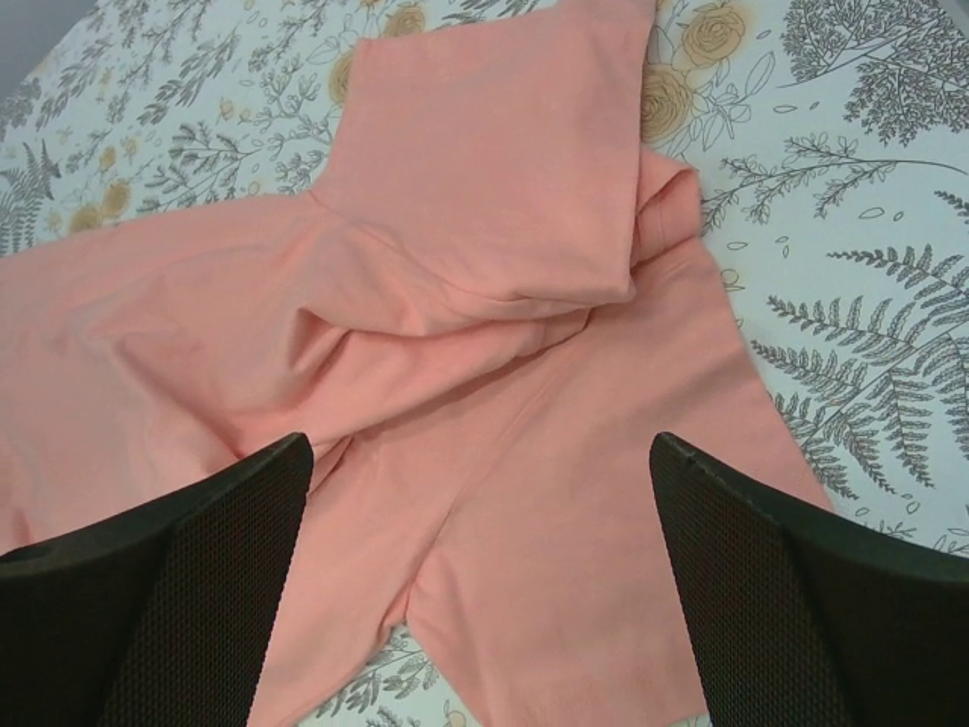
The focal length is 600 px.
<question>How far does the TCP still need to travel forward to reach the level of the pink cloth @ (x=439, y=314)?</question>
<answer>approximately 119 mm</answer>
<question>Exercise: find the lateral displacement from the fingertips to the pink cloth.</question>
<answer>left: 20 mm</answer>
